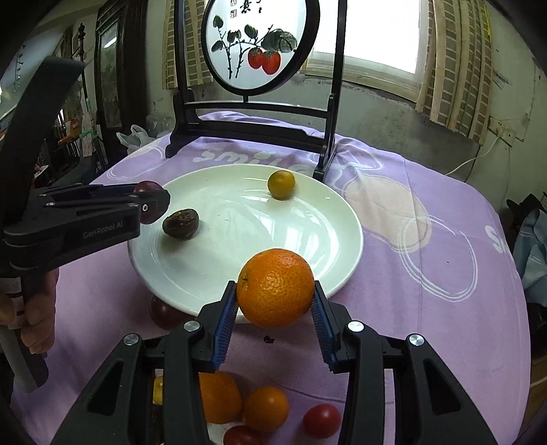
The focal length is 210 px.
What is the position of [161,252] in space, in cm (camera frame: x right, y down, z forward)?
(-12.0, 2.1, 20.1)

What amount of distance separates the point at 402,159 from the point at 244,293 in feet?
1.514

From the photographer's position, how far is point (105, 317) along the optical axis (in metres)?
0.163

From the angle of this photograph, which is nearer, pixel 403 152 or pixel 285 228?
pixel 285 228

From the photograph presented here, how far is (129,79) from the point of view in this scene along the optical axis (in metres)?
0.850

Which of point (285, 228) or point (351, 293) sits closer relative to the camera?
point (351, 293)

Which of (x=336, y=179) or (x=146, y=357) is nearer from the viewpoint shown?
(x=146, y=357)

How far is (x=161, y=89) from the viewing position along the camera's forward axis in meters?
1.036

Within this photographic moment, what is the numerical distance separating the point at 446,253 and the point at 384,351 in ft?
0.837

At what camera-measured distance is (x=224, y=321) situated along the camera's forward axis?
81 mm

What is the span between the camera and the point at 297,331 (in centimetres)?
17.4

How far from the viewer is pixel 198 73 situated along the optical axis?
0.803 metres

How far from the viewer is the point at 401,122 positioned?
710mm

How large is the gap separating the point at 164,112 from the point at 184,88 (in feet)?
3.618

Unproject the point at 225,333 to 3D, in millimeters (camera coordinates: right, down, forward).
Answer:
(-21, 42, 80)

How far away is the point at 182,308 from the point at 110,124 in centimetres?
180.9

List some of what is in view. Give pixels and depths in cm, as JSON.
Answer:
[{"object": "purple cloth", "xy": [427, 274], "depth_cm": 20.4}, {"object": "dark wrinkled fruit", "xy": [180, 223], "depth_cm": 20.8}, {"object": "small yellow-green fruit", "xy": [281, 185], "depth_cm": 27.6}, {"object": "orange", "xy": [275, 288], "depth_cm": 9.5}]

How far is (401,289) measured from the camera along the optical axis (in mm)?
197
